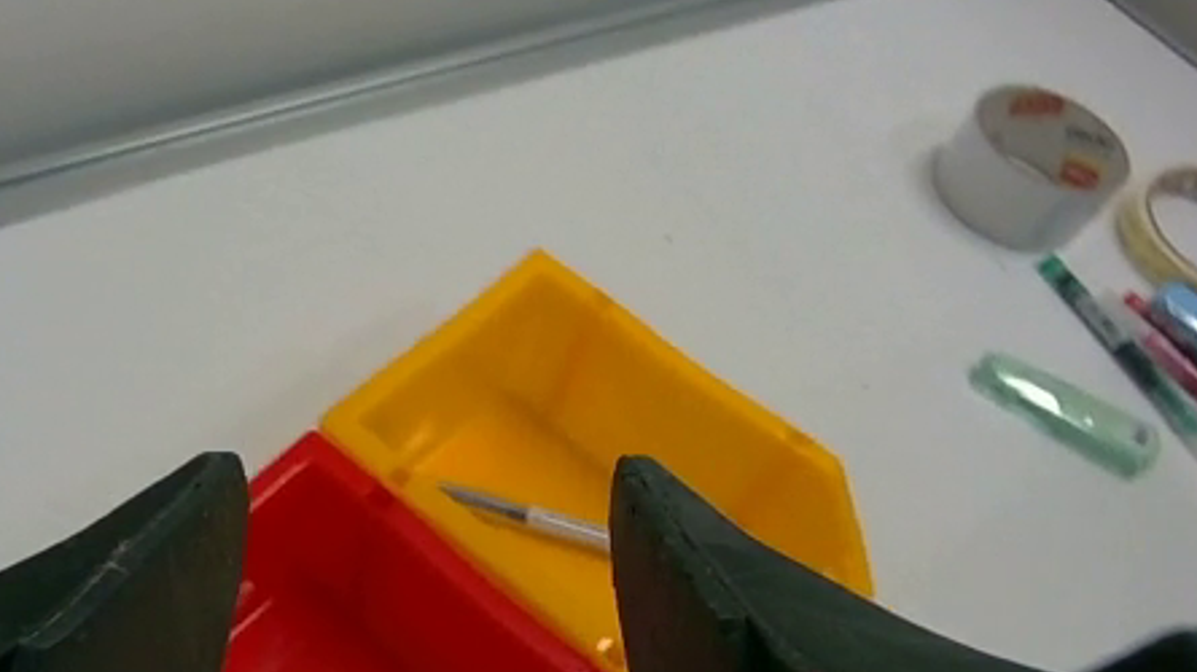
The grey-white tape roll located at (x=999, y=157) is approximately 7.7 centimetres in width.
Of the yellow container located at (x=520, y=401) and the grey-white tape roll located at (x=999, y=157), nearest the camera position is the yellow container.
